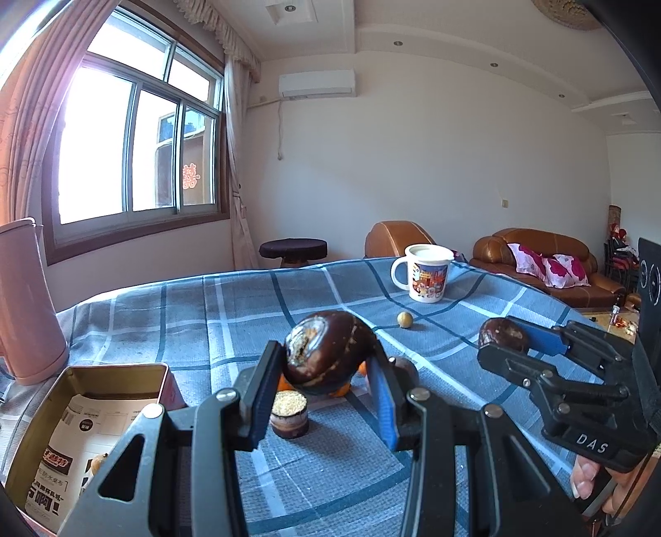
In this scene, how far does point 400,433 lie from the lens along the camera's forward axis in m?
0.064

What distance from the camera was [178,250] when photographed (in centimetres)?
156.1

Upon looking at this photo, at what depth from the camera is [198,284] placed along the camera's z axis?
412 mm

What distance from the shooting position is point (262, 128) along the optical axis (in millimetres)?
2275

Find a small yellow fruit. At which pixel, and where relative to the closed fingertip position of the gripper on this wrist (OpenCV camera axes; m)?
[405,319], offset (0.127, 0.022, 0.241)

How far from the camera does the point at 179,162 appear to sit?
1.495 meters

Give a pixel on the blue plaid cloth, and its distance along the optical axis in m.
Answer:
(207,314), 0.377 m

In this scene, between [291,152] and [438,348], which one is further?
[291,152]

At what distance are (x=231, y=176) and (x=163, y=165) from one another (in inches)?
32.31

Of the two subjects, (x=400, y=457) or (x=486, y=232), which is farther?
(x=486, y=232)

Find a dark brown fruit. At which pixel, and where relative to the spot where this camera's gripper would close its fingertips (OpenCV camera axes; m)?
[329,351], offset (0.003, -0.008, -0.033)

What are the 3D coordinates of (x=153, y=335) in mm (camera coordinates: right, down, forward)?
(-261, 81, 319)

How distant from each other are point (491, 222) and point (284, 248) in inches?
88.49

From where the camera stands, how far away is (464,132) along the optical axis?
2.049 m

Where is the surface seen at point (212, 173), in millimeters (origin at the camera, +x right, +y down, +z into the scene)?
(-1017, -1013, 2023)

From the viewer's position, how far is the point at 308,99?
2.141 m

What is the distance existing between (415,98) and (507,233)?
1720mm

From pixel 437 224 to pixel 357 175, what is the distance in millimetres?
974

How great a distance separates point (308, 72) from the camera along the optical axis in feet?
6.374

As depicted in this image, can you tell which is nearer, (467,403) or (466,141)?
(467,403)
